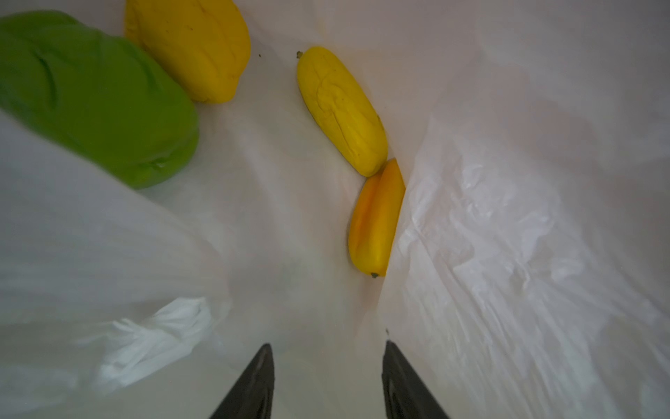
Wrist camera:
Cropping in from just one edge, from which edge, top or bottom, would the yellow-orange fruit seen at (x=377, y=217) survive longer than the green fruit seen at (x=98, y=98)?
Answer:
top
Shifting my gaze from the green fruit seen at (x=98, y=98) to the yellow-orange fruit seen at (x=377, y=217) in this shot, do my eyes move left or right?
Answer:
right
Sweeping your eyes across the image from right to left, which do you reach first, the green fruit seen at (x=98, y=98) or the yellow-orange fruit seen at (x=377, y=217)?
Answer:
the yellow-orange fruit
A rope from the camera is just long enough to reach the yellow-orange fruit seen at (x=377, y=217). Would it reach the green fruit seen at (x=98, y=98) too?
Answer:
yes
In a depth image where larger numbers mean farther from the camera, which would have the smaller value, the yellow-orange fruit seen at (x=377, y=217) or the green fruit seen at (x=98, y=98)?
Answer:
the green fruit
